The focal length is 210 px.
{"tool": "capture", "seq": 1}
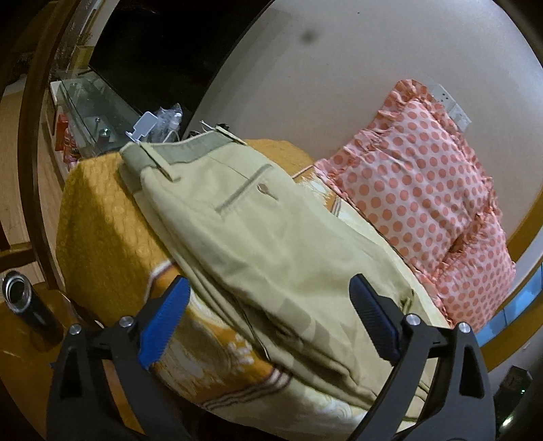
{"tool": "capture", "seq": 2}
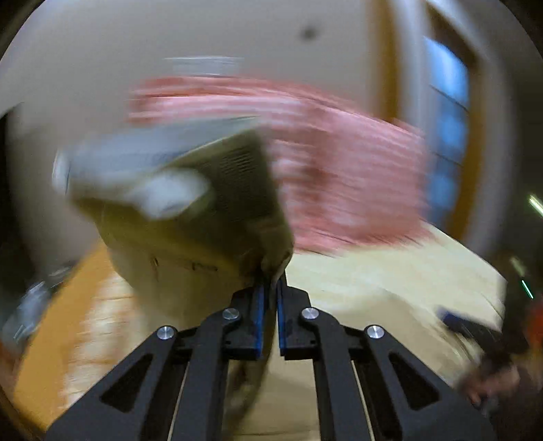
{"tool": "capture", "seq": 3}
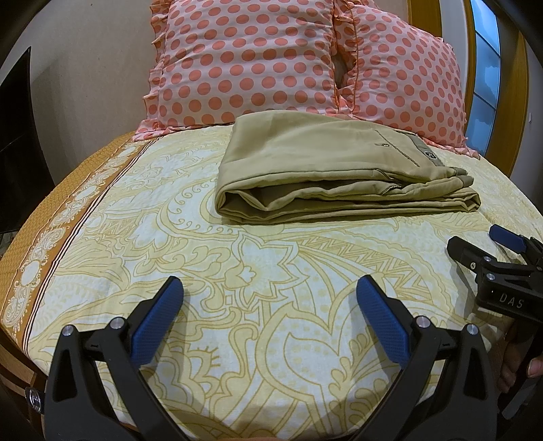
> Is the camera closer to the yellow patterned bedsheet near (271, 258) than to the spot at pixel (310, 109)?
Yes
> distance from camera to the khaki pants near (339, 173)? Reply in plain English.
Seen from the camera, the khaki pants near (339, 173) lie at a depth of 15.0 cm.
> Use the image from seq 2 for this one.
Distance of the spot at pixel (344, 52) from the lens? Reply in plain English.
The camera depth at the spot at pixel (344, 52) is 51.9 cm.
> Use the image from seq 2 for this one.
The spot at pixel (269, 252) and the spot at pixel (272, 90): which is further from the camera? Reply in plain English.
Of the spot at pixel (269, 252) and the spot at pixel (272, 90), the one sitting further away is the spot at pixel (272, 90).
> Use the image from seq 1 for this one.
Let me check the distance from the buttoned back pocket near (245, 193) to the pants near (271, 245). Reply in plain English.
The 3D distance between the buttoned back pocket near (245, 193) and the pants near (271, 245) comes to 5.5 cm.
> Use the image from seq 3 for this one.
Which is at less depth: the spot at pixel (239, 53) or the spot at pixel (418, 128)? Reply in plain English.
Of the spot at pixel (239, 53) and the spot at pixel (418, 128), the shallower in depth is the spot at pixel (239, 53).
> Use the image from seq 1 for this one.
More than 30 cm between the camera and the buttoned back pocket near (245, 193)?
No
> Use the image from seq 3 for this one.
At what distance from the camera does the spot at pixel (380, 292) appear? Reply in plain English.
The distance between the lens and the spot at pixel (380, 292) is 8.7 cm.
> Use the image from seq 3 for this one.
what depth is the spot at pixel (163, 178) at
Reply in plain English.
Looking through the camera, the spot at pixel (163, 178) is about 22.0 cm away.
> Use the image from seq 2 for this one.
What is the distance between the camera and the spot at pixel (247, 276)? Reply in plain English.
The spot at pixel (247, 276) lies at roughly 10.6 cm from the camera.
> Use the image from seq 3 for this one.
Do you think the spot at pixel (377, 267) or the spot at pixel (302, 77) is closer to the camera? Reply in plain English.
Between the spot at pixel (377, 267) and the spot at pixel (302, 77), the one that comes first in depth is the spot at pixel (377, 267).
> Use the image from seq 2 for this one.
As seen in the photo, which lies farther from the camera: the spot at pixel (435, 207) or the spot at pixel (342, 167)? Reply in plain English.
Out of the spot at pixel (435, 207) and the spot at pixel (342, 167), the one further from the camera is the spot at pixel (435, 207).
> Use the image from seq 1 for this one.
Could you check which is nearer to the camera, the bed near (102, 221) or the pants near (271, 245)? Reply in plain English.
Between the bed near (102, 221) and the pants near (271, 245), the one closer to the camera is the bed.
